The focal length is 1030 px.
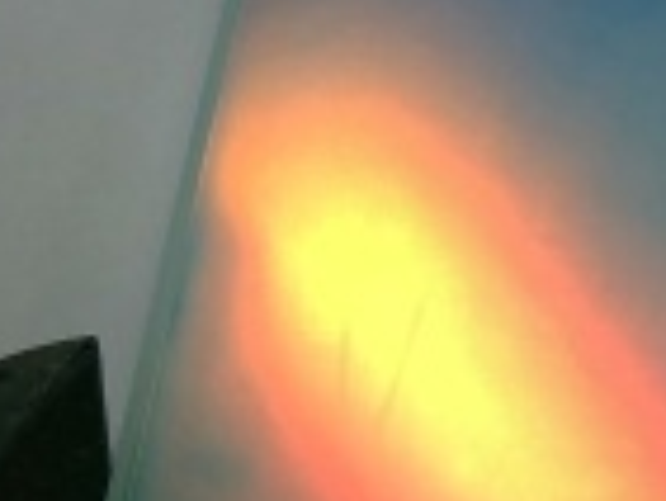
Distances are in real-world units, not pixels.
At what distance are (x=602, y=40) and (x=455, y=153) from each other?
2.3 centimetres

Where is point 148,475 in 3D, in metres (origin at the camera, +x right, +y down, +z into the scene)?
(-0.017, 0.021, 0.097)

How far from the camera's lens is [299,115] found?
11.4 cm

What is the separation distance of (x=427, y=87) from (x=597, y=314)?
33mm

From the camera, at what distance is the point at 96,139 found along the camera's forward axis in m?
0.122

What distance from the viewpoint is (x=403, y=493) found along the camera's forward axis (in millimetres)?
93

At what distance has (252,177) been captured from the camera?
0.110 meters

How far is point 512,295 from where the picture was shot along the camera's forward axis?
0.327 feet

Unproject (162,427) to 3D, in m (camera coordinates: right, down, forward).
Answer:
(-0.016, 0.017, 0.098)

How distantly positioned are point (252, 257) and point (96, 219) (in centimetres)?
1.7

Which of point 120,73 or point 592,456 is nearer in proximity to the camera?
point 592,456

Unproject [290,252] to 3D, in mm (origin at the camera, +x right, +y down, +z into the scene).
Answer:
(-4, 0, 104)

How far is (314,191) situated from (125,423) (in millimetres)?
30

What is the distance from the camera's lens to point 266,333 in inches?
3.98

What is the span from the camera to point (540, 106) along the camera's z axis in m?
0.110

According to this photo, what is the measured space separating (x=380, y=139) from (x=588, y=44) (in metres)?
0.026

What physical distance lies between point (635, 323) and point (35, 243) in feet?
0.218

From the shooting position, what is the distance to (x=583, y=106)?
11.0cm

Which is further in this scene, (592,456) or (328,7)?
(328,7)

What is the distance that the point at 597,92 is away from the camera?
111 millimetres
